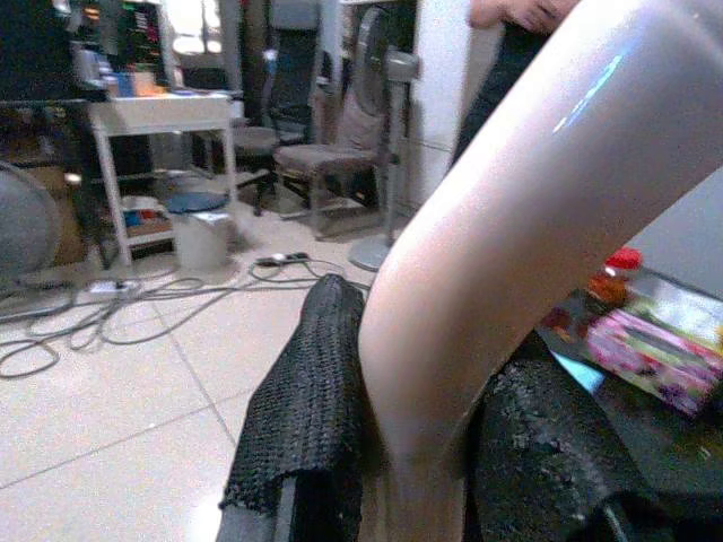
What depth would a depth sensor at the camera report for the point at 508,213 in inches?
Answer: 2.2 inches.
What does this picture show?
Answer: A gripper with black textured fingers holds a smooth, pale, glossy object in a cluttered room with chairs, a standing fan, a white table and cables on a tiled floor.
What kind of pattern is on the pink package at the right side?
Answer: A floral-looking pattern
